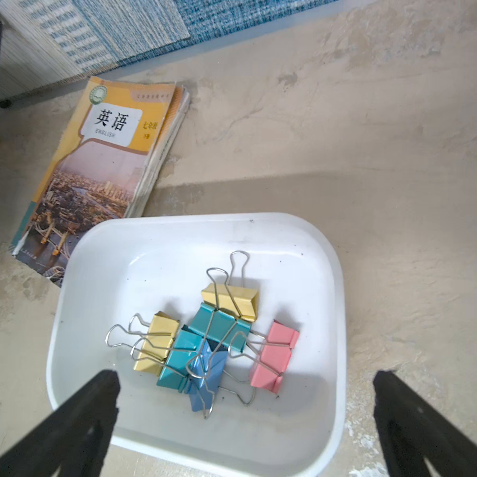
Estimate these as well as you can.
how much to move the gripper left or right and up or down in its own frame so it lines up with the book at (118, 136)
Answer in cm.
Move the gripper 16.9 centimetres left and 4.0 centimetres up.
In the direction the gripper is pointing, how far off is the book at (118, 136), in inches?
12.0 inches along the approach axis.
